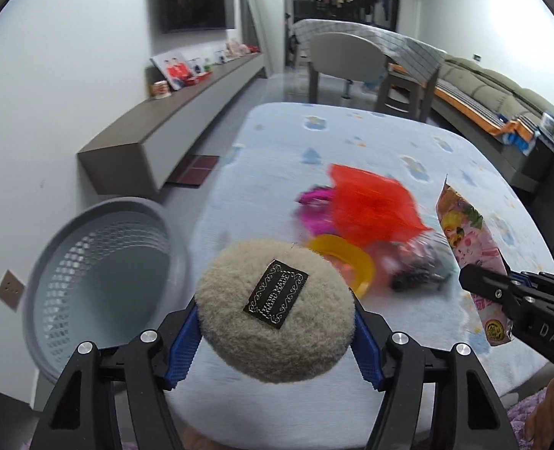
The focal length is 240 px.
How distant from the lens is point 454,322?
18.3cm

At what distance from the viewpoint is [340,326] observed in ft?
0.26

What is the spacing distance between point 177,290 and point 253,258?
12.7 centimetres

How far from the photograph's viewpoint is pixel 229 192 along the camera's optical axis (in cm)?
31.2

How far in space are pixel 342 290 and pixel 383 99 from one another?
166.6cm

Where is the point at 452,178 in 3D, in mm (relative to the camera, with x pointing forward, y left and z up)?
(371, -358, 98)

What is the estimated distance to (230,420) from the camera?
13.2 centimetres

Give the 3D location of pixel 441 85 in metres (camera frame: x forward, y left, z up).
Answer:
(1.605, -1.651, 1.416)

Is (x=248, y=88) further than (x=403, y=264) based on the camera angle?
Yes

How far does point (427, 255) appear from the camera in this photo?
0.20 meters

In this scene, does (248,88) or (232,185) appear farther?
(248,88)

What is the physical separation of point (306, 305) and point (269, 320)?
0.047 feet

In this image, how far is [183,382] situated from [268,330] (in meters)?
0.14

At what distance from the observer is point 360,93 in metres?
2.44

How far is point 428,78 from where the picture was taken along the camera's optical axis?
887mm

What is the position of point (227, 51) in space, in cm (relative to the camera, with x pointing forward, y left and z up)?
(161.0, 42.6, 152.8)

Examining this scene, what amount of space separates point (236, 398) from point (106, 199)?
968 mm

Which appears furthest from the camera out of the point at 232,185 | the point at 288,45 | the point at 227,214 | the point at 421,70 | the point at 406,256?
the point at 288,45

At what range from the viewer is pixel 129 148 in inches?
22.44

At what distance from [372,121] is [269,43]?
305.1 cm

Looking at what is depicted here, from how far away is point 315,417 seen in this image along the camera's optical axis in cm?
13.5

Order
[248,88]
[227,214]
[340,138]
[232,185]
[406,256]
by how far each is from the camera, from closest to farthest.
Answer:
[406,256]
[227,214]
[232,185]
[340,138]
[248,88]

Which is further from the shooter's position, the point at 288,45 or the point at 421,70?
the point at 288,45
